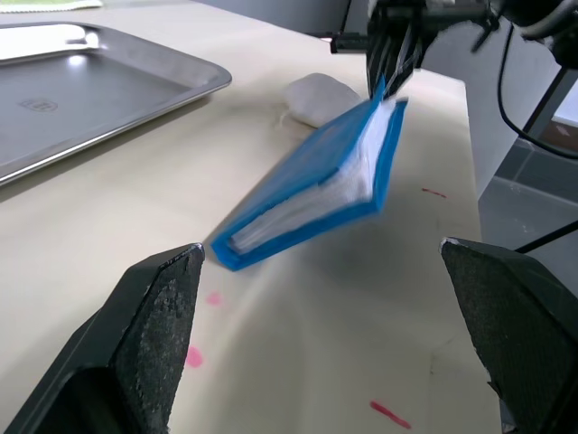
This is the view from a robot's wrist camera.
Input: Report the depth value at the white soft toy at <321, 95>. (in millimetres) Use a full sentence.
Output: The depth of the white soft toy at <321, 95> is 334 millimetres.
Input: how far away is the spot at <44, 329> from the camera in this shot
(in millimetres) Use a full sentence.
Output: The spot at <44, 329> is at a depth of 136 millimetres.
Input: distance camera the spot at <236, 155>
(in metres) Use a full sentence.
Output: The spot at <236, 155> appears at a camera distance of 0.269 metres.
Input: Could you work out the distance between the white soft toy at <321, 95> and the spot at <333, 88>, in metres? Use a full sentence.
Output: The distance of the white soft toy at <321, 95> from the spot at <333, 88> is about 0.016 metres.
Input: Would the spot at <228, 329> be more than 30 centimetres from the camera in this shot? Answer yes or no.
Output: No
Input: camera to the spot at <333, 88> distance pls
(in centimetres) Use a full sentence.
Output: From the lens, the spot at <333, 88> is about 34.0 centimetres away.
